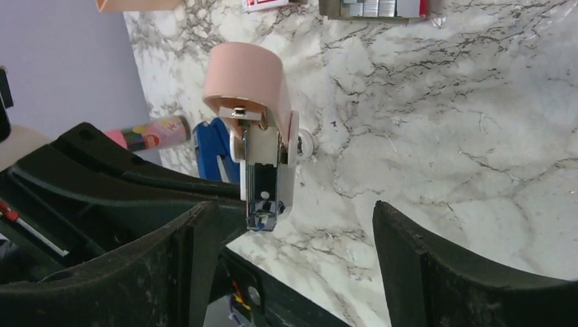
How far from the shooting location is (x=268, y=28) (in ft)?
1.047

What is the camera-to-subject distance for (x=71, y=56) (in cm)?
65.0

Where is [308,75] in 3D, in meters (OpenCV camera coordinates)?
(0.017, -0.075, 0.294)

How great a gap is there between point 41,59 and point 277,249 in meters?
0.545

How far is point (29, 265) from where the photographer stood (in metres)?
0.210

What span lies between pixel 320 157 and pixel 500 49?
0.171m

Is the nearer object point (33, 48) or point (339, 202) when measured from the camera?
point (339, 202)

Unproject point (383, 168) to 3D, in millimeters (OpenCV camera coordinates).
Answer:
(72, 4, 257)

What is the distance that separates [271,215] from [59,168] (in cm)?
11.1

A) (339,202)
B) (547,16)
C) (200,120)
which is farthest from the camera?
(200,120)

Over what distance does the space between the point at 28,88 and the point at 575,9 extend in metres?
0.752

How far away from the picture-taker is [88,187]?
0.180 metres

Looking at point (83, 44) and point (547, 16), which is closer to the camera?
point (547, 16)

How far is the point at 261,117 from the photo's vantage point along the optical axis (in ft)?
0.432

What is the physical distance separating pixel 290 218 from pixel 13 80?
0.559 m

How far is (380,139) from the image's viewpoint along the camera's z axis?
9.91 inches

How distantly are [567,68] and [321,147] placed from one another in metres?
0.187

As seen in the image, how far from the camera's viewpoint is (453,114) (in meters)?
0.202

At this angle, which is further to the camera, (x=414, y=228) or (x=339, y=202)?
(x=339, y=202)

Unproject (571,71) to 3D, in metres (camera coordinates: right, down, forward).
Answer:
(0.130, -0.043, 0.151)

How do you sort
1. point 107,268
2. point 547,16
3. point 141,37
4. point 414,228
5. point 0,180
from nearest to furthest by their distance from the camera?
point 107,268 < point 414,228 < point 547,16 < point 0,180 < point 141,37

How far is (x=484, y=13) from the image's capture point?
0.569ft

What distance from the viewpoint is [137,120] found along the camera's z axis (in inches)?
28.64
